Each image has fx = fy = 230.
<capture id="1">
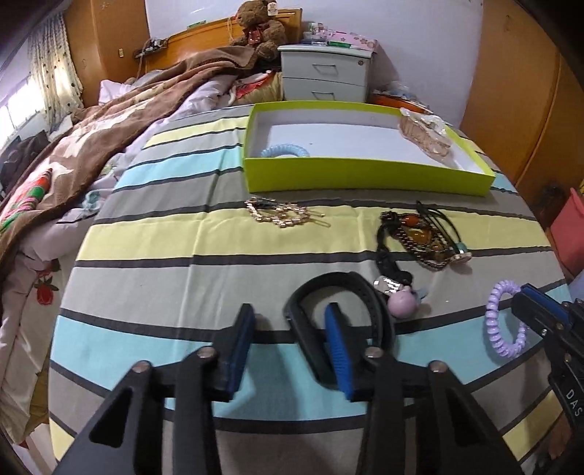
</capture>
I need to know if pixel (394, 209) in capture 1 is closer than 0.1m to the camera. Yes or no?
no

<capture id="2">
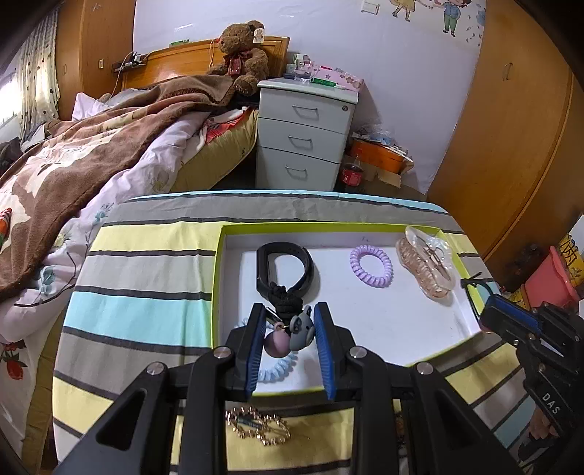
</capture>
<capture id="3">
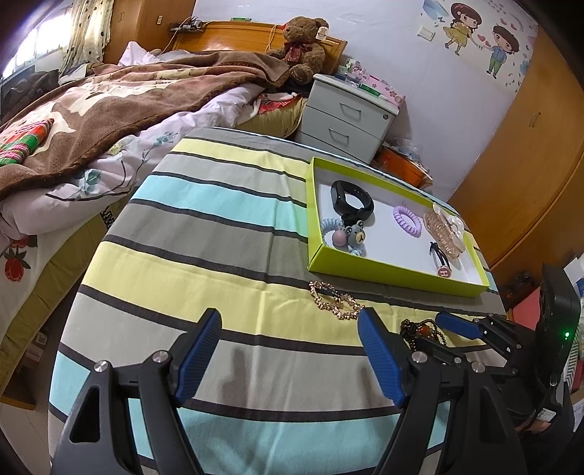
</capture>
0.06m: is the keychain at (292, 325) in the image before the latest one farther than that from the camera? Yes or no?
yes

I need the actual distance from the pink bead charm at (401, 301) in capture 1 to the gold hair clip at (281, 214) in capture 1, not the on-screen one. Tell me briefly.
Best guess: 0.106m.

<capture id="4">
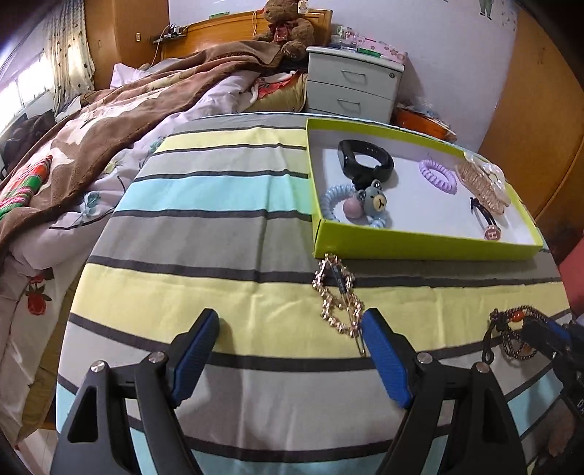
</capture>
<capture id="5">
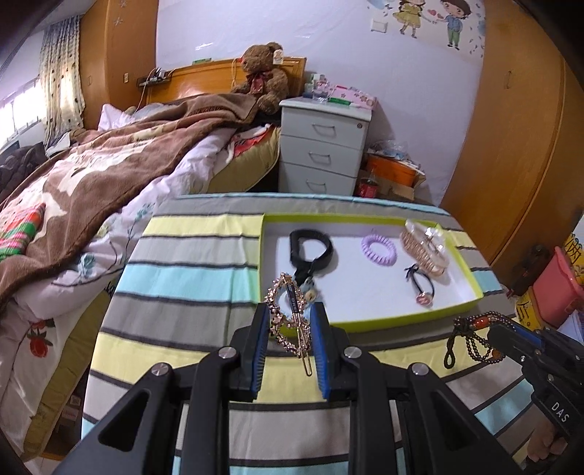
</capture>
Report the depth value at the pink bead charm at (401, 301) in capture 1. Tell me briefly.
0.105m, roughly.

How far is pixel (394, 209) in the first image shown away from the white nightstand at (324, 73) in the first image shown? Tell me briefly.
Somewhere around 0.924m.

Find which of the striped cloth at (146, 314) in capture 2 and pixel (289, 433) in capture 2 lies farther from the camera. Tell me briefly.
The striped cloth at (146, 314) in capture 2, I'd say.

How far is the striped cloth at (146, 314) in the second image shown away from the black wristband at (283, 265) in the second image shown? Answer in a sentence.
It's about 0.142m.

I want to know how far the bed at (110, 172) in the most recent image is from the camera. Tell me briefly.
0.532m, roughly.

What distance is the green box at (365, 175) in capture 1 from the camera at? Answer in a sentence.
That's 0.172m.

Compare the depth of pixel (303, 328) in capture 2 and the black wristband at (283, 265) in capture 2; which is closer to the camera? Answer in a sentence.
Pixel (303, 328) in capture 2 is nearer.

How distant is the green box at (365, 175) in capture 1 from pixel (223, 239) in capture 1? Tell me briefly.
About 0.124m apart.

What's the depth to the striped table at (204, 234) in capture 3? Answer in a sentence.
I'd say 0.185m.

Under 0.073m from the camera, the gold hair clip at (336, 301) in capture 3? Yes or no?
no

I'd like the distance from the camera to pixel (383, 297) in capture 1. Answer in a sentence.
The camera is 0.116m from pixel (383, 297) in capture 1.

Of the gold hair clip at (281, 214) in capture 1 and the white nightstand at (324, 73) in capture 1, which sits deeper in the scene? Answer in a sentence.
The more distant is the white nightstand.

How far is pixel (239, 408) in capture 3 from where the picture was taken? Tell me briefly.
Close to 0.113m.

